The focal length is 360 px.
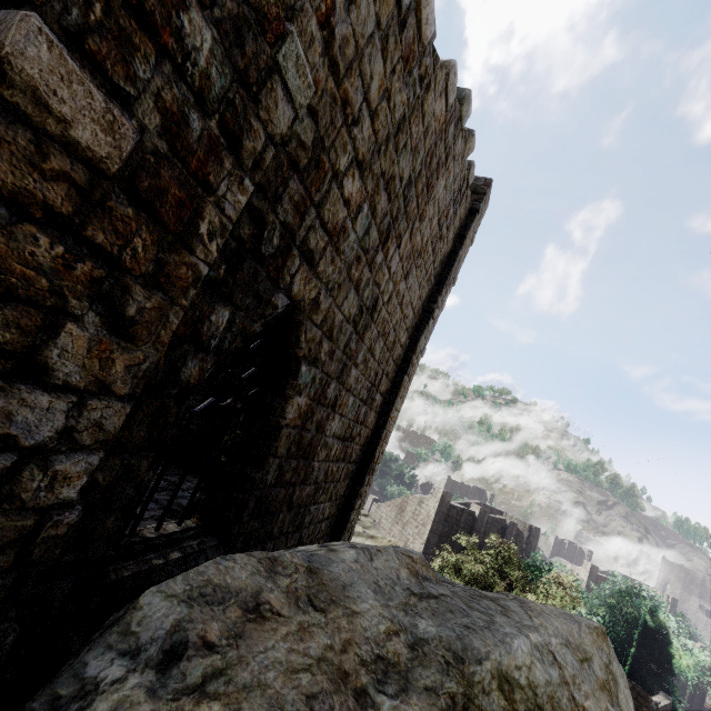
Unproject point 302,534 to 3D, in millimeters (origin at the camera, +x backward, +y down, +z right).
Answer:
(-7336, 3702, -1089)

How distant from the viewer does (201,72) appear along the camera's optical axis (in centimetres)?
188

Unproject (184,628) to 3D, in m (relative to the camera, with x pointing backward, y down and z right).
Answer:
(-1.68, 1.29, -0.81)

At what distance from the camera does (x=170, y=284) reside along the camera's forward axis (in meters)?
2.16

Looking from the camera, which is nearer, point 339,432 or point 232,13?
point 232,13

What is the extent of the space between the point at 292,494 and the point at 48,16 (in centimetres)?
610

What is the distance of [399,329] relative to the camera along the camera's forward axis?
899 centimetres

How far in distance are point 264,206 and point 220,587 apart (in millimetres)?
2880

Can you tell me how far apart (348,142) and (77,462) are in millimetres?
3908

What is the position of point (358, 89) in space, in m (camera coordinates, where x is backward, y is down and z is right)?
(-3.82, -2.86, 0.03)

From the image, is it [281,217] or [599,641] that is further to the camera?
[599,641]

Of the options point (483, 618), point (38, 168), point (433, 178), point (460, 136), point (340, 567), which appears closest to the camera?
point (38, 168)

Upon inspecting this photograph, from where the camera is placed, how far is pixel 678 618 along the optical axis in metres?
29.3

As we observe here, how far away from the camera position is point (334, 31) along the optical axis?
3.18m

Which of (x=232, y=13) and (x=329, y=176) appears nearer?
(x=232, y=13)

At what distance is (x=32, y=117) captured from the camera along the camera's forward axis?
1.34 m

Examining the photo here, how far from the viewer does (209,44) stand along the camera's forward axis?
6.12 feet

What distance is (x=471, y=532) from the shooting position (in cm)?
3522

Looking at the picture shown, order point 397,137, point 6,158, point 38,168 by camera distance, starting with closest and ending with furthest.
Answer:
1. point 6,158
2. point 38,168
3. point 397,137

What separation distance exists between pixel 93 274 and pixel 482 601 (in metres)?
4.27

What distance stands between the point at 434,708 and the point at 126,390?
8.70 feet

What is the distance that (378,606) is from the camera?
2.60 metres

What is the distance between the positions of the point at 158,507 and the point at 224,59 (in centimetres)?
804
